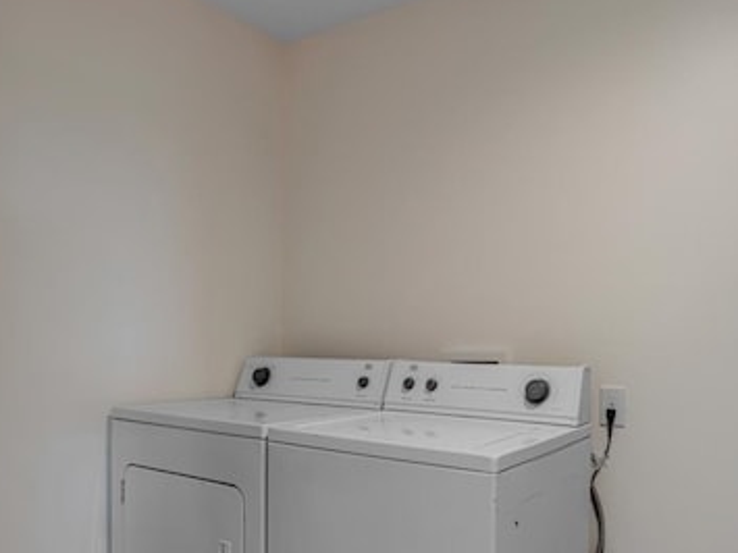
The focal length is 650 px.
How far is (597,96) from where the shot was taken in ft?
6.62

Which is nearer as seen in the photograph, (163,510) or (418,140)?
(163,510)

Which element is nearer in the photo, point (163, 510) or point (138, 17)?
point (163, 510)

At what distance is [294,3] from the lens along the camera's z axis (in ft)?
8.41

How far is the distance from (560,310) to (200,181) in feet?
4.59

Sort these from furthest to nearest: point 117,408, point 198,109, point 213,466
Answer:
point 198,109, point 117,408, point 213,466

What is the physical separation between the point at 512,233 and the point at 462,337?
0.40m

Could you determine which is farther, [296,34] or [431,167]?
[296,34]

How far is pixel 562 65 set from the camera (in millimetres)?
2104

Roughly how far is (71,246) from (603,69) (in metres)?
1.73

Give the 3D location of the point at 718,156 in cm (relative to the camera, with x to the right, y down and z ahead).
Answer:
(99, -34, 178)

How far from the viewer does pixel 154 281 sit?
2.32 meters

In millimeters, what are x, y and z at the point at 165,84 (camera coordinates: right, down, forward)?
(-699, -660, 2413)

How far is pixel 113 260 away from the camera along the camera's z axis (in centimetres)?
221

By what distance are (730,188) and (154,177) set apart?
1846 millimetres

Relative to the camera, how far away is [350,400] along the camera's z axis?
2203 millimetres

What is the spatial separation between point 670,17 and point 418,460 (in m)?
1.49

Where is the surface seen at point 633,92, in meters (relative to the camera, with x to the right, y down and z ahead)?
(0.81, -0.55, 1.94)

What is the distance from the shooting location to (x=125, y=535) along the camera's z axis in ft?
6.78

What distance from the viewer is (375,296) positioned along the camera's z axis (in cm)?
251

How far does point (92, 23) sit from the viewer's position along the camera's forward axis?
7.26 ft

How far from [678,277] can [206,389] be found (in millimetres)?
1703

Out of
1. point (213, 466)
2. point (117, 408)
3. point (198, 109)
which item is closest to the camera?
point (213, 466)
